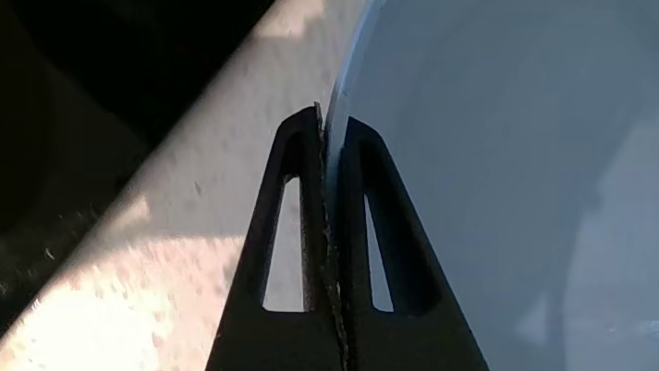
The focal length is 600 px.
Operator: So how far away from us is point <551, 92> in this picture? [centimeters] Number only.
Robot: 17.8
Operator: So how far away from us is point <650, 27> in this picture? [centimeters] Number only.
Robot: 18.5
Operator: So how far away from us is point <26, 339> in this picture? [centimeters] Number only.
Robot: 15.0
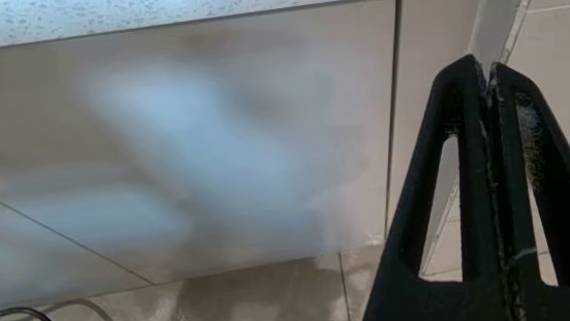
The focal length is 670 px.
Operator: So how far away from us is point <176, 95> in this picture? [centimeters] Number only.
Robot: 46.8
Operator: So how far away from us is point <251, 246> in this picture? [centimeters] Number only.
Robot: 96.2
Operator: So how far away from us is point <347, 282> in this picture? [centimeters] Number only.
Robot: 109.1
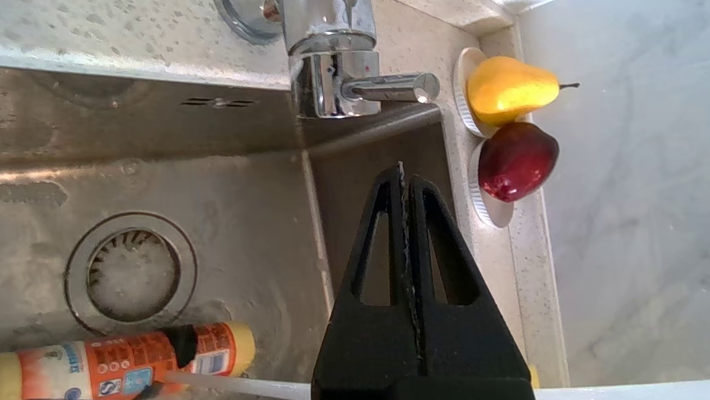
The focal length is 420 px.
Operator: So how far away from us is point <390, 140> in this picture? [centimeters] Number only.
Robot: 50.1
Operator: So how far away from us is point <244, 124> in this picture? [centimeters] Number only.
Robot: 37.0
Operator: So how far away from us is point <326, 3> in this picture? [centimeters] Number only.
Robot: 19.4
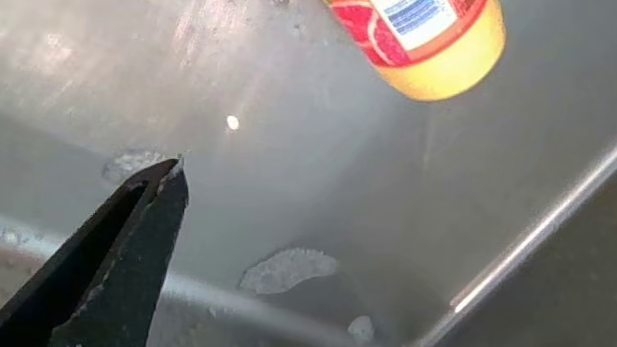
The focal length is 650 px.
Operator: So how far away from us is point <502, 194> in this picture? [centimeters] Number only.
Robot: 37.5
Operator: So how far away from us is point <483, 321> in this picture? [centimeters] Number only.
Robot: 40.1
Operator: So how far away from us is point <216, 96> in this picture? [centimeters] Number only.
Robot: 28.8
